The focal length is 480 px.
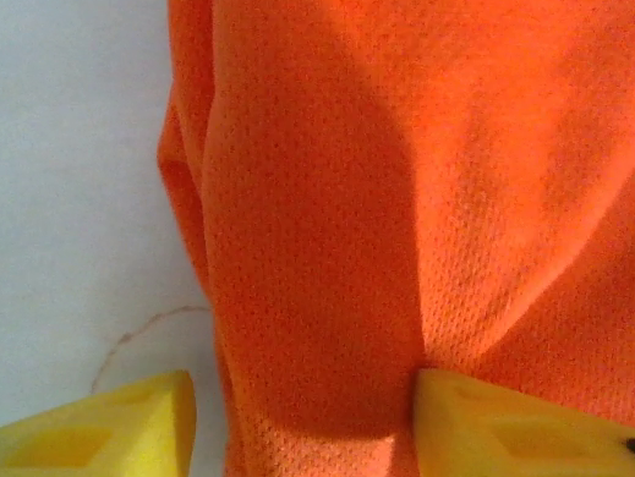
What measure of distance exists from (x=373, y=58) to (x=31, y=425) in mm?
77

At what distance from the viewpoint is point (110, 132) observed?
0.090 m

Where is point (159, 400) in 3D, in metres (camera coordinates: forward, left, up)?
(0.078, 0.026, -0.026)

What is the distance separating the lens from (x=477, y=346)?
0.092 meters

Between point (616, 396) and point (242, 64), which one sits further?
point (616, 396)

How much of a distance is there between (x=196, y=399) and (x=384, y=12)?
0.083 metres

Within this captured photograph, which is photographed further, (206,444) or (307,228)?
(206,444)

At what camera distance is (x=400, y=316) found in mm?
85

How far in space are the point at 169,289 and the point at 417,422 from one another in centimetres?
5.5

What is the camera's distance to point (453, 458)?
7.4 cm

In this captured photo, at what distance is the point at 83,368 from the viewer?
0.096m

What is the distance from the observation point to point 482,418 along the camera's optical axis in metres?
0.073

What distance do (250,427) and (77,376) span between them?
0.040 m

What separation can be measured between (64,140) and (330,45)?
0.054 meters

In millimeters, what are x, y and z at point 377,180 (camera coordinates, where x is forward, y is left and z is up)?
(81, -10, 10)

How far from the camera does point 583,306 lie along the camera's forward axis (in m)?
0.095

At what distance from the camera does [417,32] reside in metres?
0.077

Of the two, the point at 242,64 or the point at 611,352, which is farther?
the point at 611,352

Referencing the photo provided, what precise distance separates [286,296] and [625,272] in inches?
2.61

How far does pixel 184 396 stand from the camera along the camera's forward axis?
0.288 feet

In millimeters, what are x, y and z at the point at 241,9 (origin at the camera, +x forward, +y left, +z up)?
(71, 12, 35)
